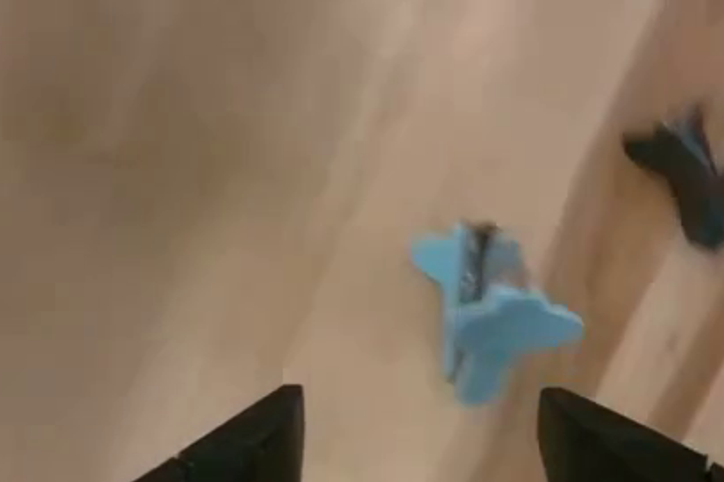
### Horizontal alignment with the blue remover requires moving which way, left or right?
Right

### What's the camera depth reading for the blue remover?
15.2 centimeters

